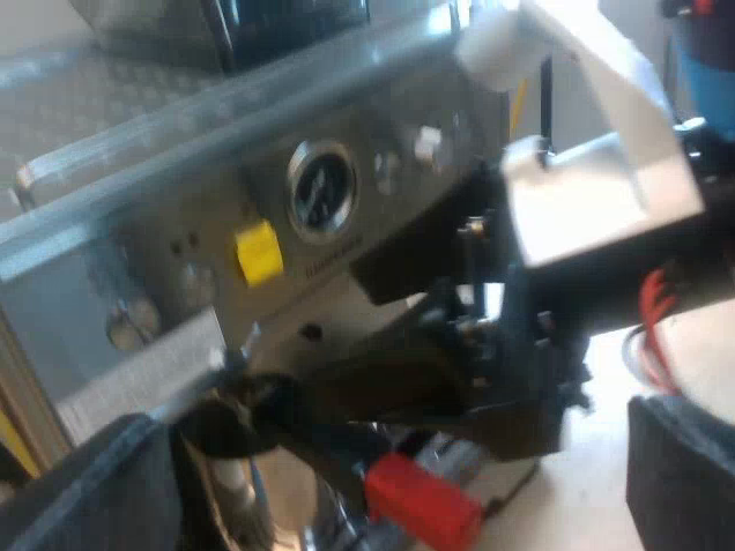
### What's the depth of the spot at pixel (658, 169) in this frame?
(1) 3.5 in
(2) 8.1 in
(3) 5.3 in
(2)

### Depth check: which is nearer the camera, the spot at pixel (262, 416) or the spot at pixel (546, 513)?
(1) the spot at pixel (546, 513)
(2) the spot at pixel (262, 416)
(2)

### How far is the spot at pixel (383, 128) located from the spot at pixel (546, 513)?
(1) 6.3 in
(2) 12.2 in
(2)

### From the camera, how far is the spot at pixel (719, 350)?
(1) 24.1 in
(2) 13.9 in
(1)

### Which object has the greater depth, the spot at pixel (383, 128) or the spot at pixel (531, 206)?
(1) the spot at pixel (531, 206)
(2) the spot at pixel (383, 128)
(2)

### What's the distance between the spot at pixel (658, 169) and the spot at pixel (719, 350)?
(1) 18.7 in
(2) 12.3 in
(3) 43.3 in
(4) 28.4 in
(1)

